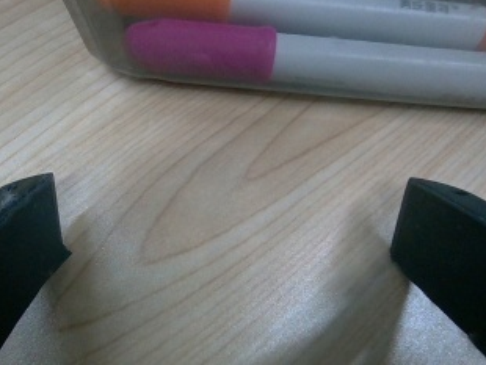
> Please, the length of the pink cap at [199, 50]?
4.5 cm
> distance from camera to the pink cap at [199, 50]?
10.5 cm
